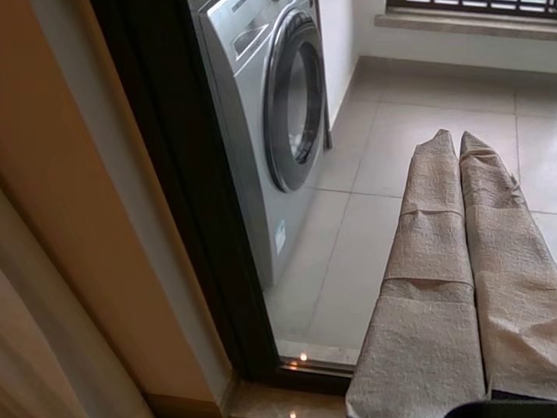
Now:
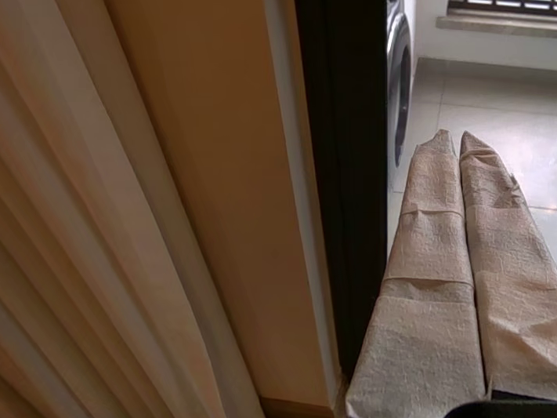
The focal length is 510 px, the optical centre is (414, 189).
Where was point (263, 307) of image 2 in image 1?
[121, 301]
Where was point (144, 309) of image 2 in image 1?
out of view
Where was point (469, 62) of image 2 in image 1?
[409, 60]
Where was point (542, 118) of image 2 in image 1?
[477, 116]
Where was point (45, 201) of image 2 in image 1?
out of view
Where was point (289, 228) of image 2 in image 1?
[120, 221]
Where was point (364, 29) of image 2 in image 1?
[164, 20]
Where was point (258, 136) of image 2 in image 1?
[63, 127]
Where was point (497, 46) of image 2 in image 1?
[435, 44]
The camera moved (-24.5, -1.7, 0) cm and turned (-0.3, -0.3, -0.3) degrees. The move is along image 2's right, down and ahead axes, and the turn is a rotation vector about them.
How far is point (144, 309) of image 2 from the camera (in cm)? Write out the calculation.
Same point in image 1: out of view, so can't triangulate
Depth ~ 72.1 cm
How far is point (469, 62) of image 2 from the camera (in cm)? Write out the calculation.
Same point in image 1: (409, 60)
Lens distortion: small
Without the rotation = (409, 60) rotated by (0.3, 0.3, 0.3) degrees = (412, 57)
Shift in x = 412 - 469 = -57 px
Pixels from centre = 412 - 414 = -2 px
Depth = (focal length * move right - pixels from centre * move ahead) / shift = (510 * (-24.5) - (-2) * 0) / (-57) = (-12495 - 0) / (-57) = -12495 / (-57) = 219.2 cm
